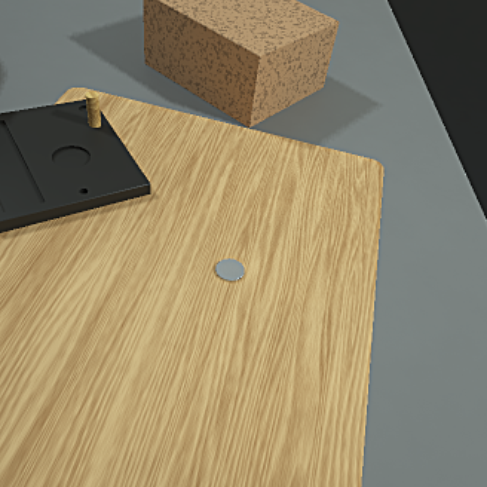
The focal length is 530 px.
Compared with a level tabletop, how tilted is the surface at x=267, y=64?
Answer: 90 degrees
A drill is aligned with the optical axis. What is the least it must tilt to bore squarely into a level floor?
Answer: 45 degrees
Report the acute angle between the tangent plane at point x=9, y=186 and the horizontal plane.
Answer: 0 degrees
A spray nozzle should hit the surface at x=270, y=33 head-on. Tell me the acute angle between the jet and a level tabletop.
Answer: 90 degrees
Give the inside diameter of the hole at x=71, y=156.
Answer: 33 mm
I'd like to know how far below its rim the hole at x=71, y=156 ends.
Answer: 3 mm
